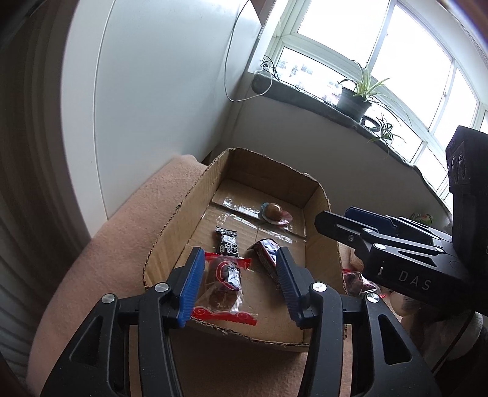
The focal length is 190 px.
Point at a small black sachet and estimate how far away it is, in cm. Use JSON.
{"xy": [227, 241], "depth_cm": 21.4}
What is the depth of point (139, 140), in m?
0.213
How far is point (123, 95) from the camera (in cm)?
14.2
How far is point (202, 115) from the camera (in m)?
0.418
